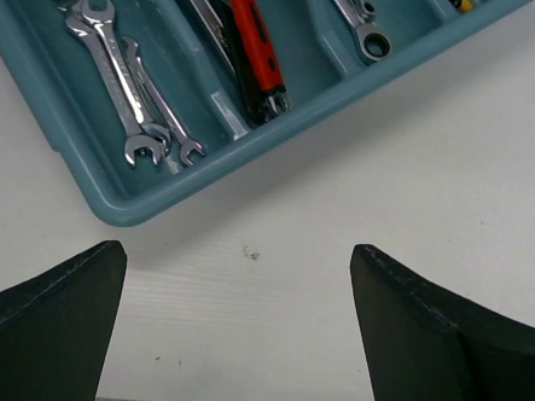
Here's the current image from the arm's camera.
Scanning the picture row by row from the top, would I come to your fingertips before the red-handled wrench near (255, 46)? no
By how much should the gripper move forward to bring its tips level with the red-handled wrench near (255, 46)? 30.5cm
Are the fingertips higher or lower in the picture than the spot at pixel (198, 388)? higher
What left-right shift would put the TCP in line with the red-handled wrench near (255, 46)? 0.4cm right
